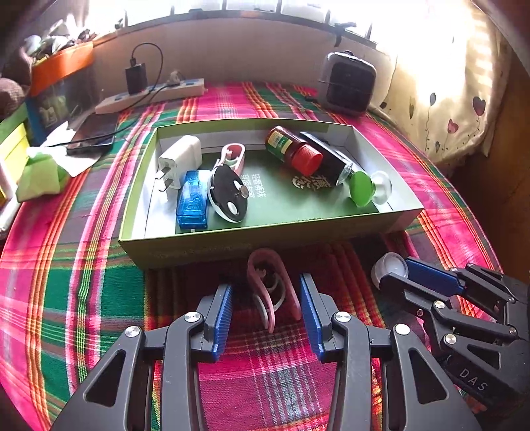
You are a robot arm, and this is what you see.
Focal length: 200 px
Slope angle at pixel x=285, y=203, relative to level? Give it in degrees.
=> 1
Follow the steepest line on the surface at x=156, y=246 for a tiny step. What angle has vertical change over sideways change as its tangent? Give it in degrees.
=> 89
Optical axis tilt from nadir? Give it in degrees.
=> 41
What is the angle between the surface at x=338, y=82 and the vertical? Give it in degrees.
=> 7
